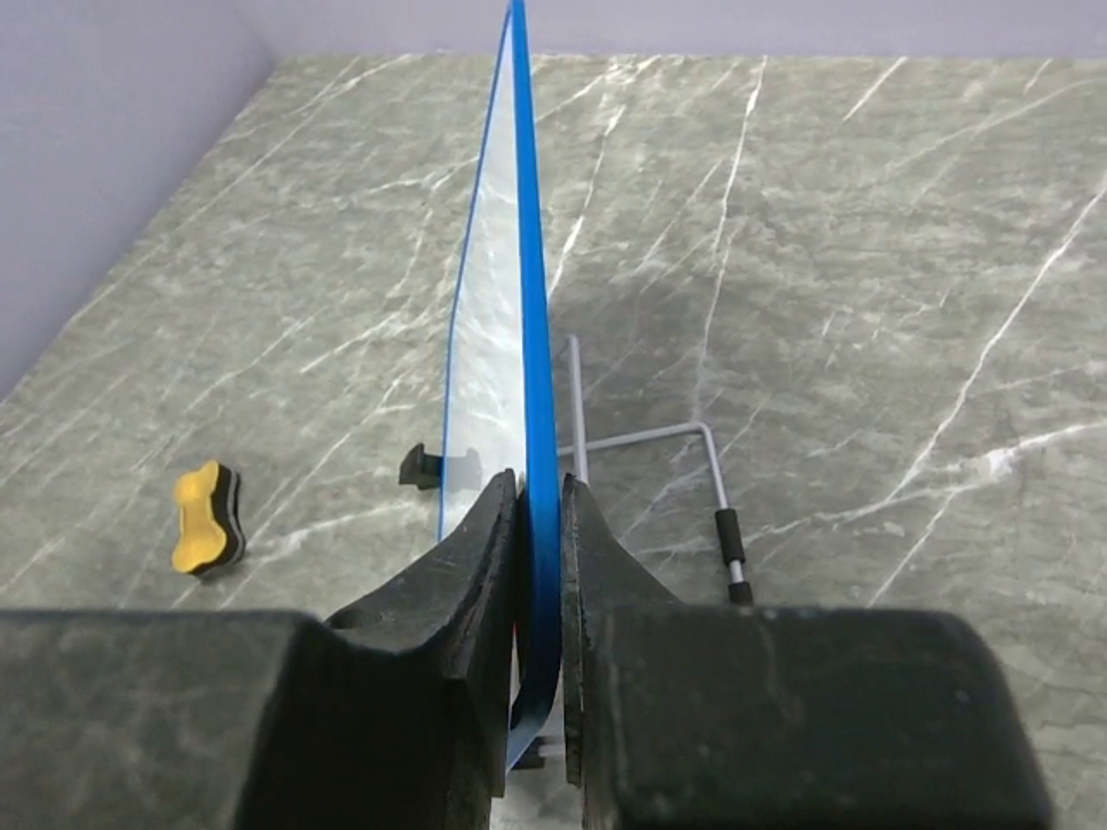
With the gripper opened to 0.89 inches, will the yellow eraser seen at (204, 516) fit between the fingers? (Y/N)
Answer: N
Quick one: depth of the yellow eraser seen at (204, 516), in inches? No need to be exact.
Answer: 17 inches
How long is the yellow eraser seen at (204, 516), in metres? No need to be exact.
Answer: 0.08 metres
